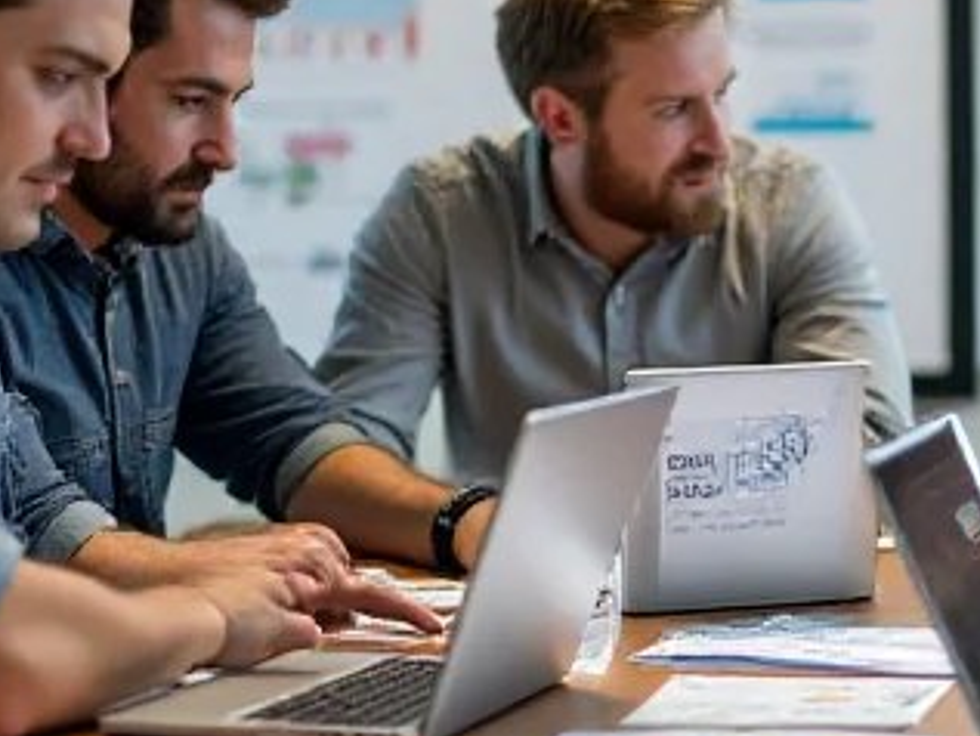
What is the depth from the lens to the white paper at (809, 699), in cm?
207.4
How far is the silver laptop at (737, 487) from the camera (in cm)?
254.9
